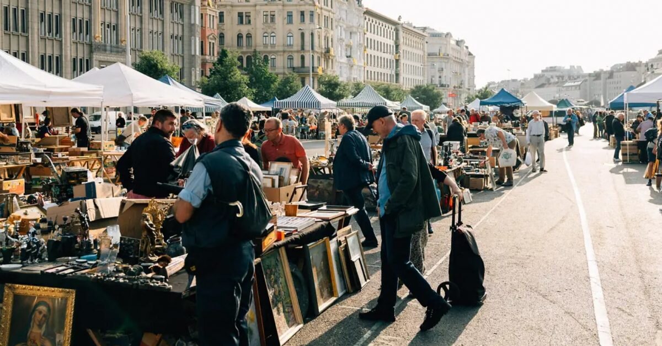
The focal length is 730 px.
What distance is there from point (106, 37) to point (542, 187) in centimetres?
4982

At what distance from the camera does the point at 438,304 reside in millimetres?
6266

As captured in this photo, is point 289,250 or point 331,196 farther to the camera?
point 331,196

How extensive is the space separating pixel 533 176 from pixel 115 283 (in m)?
17.7

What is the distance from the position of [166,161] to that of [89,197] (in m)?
1.35

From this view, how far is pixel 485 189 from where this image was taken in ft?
57.8

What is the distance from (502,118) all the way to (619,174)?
63.6 feet

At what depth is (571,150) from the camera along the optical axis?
34625 millimetres

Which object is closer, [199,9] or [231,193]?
[231,193]

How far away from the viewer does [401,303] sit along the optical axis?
24.0ft

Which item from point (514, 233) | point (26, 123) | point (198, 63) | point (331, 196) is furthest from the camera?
point (198, 63)

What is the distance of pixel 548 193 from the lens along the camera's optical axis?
55.2 ft

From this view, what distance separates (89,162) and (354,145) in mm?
8987

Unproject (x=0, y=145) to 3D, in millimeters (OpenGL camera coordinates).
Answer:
(-6675, 557, -14734)

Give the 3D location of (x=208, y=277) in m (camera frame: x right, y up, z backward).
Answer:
(-0.75, -0.64, -4.49)

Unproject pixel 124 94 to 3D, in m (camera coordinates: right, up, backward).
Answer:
(-4.33, 1.66, -15.34)

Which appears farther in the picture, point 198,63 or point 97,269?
point 198,63

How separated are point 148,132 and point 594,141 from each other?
1597 inches

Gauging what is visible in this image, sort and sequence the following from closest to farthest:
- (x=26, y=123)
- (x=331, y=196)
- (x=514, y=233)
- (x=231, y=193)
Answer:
(x=231, y=193)
(x=514, y=233)
(x=331, y=196)
(x=26, y=123)

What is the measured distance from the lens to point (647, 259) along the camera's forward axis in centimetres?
934

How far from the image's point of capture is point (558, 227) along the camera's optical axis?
1190 centimetres

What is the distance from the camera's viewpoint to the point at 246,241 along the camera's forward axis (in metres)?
4.60

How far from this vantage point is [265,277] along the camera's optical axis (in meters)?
5.91
